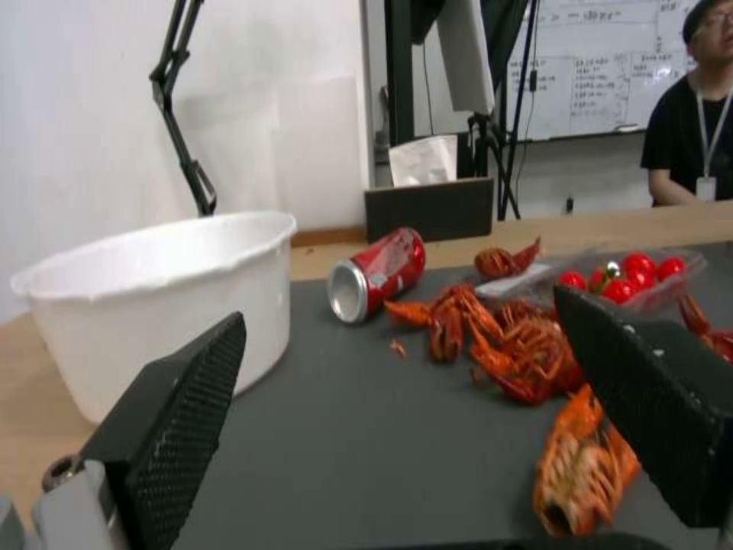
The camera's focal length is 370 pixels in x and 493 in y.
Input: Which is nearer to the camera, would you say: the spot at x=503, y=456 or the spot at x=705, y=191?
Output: the spot at x=503, y=456
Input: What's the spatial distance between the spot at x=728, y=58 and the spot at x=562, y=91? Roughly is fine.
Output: 3 feet
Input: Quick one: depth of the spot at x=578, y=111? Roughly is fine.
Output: 8 feet
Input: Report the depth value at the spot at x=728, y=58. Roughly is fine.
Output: 5 feet
